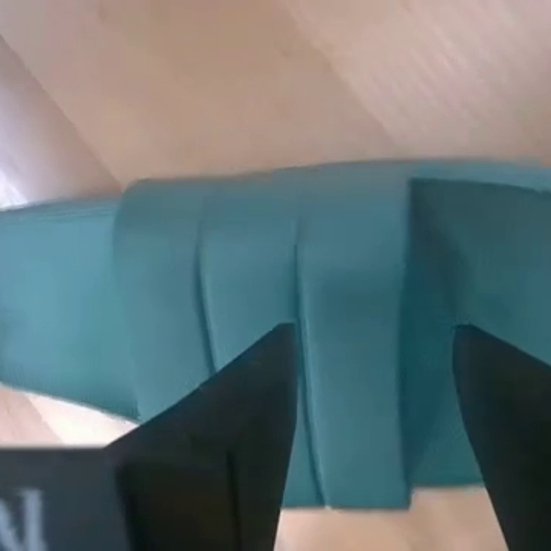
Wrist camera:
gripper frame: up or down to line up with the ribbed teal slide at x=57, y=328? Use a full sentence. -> In gripper coordinates, the vertical direction toward the ribbed teal slide at x=57, y=328 is down.
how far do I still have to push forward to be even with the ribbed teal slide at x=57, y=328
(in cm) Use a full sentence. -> The gripper's remaining advance to be level with the ribbed teal slide is 9.0 cm.
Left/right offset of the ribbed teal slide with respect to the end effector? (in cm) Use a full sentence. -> Laterally, the ribbed teal slide lies away from the gripper tips by 12.0 cm to the left.
